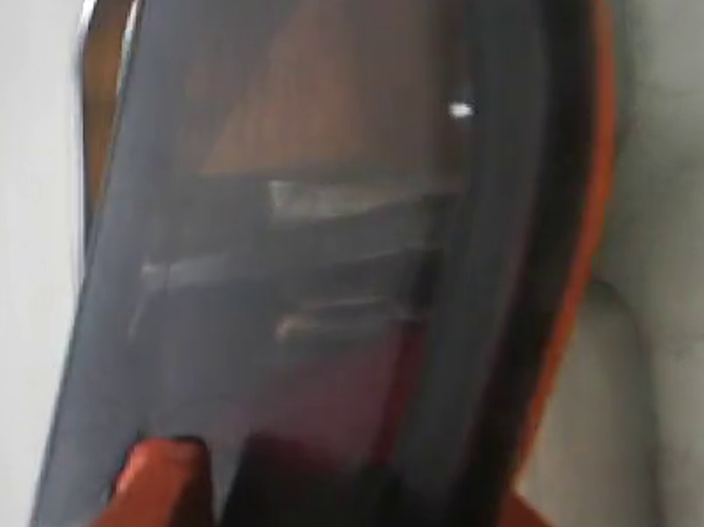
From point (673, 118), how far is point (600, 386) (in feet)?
0.178

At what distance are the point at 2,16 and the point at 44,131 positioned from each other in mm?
96

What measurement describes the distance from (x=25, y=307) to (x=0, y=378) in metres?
0.052

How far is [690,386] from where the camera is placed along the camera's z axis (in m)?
0.171

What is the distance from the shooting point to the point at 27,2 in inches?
17.28

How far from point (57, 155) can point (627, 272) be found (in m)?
0.301

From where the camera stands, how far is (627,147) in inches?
7.12

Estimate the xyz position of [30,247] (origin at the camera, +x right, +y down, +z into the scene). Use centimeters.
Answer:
(-16.0, -0.8, 42.7)

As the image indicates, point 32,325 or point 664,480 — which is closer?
point 664,480

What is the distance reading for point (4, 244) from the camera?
1.501ft

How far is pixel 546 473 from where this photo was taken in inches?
6.93

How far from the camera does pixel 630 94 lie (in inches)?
7.09

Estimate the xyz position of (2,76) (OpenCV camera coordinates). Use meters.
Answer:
(-0.189, -0.101, 0.465)

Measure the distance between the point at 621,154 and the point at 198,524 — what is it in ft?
0.390

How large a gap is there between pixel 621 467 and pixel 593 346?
0.081ft

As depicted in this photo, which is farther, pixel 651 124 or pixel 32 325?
pixel 32 325

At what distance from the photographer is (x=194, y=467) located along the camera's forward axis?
0.347 ft

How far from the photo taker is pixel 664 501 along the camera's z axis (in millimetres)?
176

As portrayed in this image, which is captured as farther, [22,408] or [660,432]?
[22,408]

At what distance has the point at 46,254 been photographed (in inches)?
16.25

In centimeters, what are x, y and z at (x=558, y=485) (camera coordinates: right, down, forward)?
(4.1, 4.4, 17.6)
